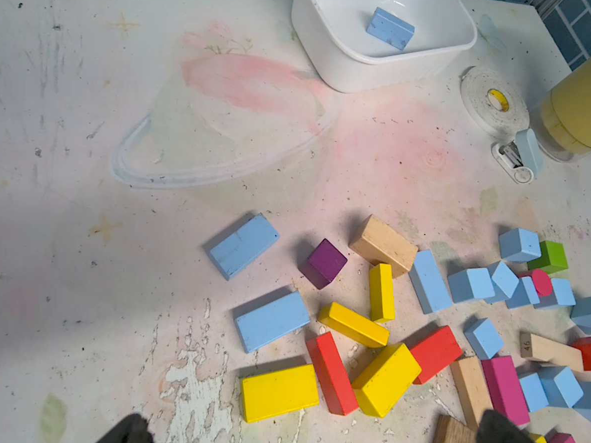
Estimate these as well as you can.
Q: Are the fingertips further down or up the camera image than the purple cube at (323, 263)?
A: In the camera image, the fingertips appear further down.
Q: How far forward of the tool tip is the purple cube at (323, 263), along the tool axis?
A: Roughly 19.6 centimetres ahead of the tips.
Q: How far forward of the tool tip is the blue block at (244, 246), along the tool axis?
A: Roughly 19.8 centimetres ahead of the tips.
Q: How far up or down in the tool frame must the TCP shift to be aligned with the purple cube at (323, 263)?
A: You'd move 7.9 centimetres down.
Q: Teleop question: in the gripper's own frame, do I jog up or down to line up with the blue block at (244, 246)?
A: The gripper should go down.
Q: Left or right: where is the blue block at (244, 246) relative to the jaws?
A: Left.
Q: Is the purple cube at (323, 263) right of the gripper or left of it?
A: The purple cube at (323, 263)? right.
